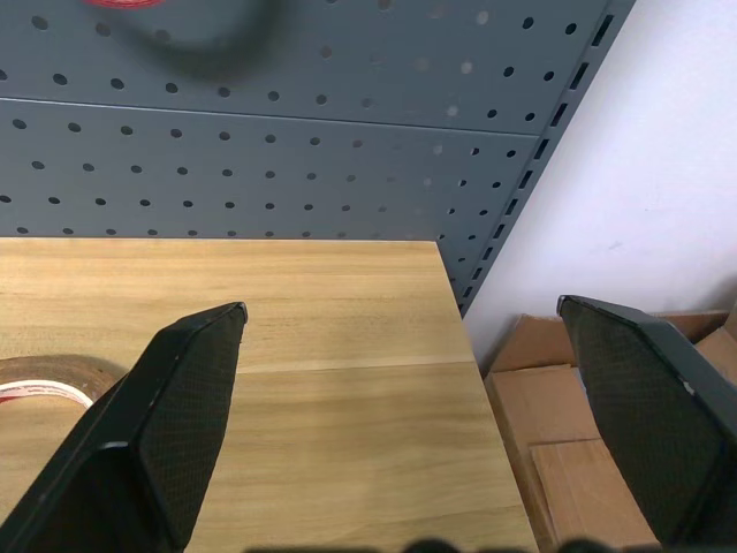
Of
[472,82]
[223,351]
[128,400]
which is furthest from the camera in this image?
[472,82]

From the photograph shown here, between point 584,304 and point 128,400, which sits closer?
point 128,400

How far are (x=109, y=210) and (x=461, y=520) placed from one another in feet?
0.82

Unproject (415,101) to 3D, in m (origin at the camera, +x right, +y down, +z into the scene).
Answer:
(0.026, -0.091, 0.232)

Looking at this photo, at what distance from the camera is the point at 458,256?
348 mm

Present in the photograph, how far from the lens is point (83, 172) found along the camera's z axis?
0.792 feet

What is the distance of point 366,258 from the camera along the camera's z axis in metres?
0.31

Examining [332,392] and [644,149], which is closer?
[332,392]

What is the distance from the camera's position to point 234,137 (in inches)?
9.27

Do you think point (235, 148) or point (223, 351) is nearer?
point (223, 351)

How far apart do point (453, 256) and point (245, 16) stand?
0.716 ft

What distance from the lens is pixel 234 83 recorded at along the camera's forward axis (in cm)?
21.2

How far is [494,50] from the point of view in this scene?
21.5 cm

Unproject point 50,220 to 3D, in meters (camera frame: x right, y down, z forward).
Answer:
(-0.185, -0.035, 0.265)

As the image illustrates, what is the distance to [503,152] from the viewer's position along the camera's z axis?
26.9 cm

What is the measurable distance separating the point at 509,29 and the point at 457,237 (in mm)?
148

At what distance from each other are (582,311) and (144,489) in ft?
0.29

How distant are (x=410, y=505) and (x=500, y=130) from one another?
20.0 cm

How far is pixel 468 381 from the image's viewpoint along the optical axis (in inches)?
9.97

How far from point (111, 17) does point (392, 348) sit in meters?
0.20

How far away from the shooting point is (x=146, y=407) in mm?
63

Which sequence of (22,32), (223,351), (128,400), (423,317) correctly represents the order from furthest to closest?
(423,317) > (22,32) > (223,351) > (128,400)

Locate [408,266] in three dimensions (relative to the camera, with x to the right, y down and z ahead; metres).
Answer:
(0.030, -0.008, 0.310)
